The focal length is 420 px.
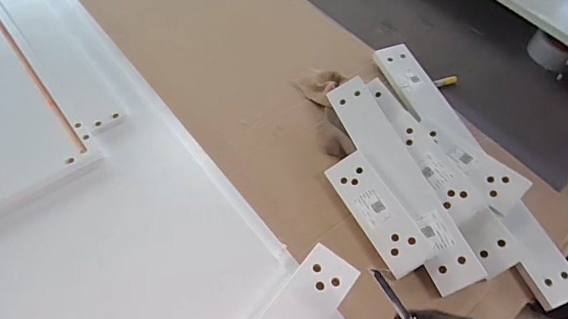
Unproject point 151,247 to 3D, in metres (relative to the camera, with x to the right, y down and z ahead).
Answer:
(-0.193, 0.129, 0.606)

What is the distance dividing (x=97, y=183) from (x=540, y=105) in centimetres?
92.0

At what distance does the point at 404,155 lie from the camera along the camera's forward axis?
0.674 m

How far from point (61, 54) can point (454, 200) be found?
725mm

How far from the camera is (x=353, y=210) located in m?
0.652

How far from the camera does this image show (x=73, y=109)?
68.1 cm

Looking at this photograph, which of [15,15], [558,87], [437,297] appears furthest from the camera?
[558,87]

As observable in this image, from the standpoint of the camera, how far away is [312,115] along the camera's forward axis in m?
0.771

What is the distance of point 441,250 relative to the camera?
60.6 centimetres

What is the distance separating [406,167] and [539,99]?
48.1cm

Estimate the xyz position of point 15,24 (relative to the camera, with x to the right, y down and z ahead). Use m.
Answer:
(-0.512, -0.258, 0.792)

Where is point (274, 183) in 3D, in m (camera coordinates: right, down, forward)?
(-0.016, 0.041, 0.698)

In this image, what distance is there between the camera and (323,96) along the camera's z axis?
2.602 ft

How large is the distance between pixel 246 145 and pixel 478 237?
402 millimetres

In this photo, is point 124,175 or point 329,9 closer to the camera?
point 124,175

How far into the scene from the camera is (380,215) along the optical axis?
634 millimetres

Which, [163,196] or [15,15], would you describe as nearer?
[163,196]

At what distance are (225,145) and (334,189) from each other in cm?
20.7

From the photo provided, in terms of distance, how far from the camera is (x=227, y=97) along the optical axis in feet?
2.663

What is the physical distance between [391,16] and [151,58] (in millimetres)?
562

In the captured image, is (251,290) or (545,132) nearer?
(251,290)

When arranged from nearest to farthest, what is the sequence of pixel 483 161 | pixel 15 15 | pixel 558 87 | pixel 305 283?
1. pixel 305 283
2. pixel 483 161
3. pixel 15 15
4. pixel 558 87

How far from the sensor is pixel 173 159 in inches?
25.71
